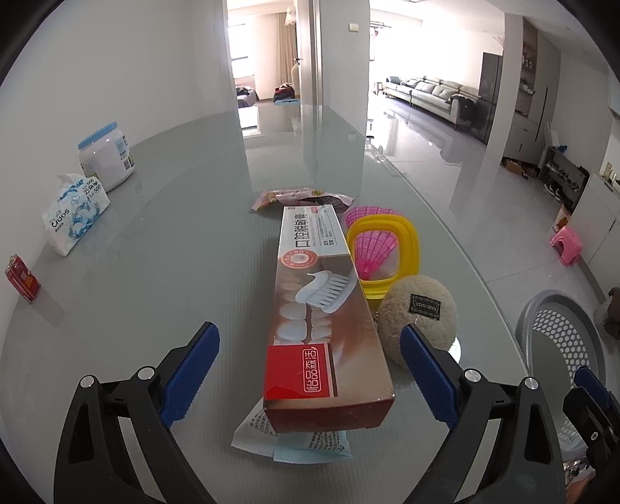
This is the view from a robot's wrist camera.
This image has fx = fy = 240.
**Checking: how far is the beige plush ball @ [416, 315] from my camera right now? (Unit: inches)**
5.9 in.

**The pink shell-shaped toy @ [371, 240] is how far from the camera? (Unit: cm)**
22.0 cm.

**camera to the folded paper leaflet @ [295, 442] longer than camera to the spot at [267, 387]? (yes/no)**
Yes.

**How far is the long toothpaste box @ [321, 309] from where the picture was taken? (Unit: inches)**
4.7 in.

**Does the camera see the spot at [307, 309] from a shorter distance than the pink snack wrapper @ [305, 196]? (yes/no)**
Yes.

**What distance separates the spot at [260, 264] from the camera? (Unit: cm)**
24.5 cm.

